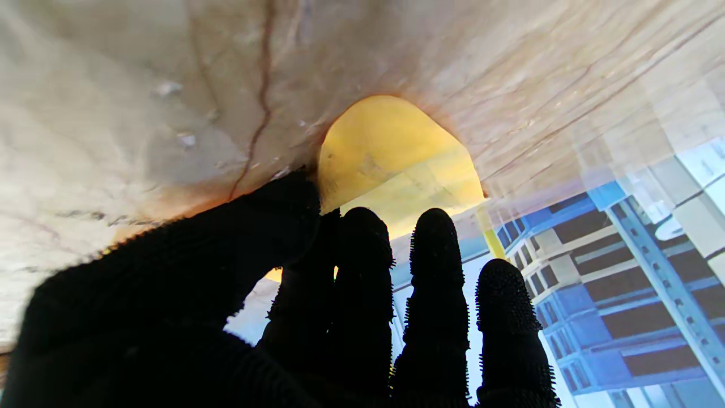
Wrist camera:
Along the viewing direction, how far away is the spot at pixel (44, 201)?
Close to 78 mm.
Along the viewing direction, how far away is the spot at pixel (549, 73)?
Close to 88 mm.
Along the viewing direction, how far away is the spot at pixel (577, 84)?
Close to 98 mm.
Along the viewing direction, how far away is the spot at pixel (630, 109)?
Close to 129 mm.
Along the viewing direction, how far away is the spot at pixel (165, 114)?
Close to 63 mm.
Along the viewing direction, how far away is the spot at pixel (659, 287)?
Close to 250 mm.
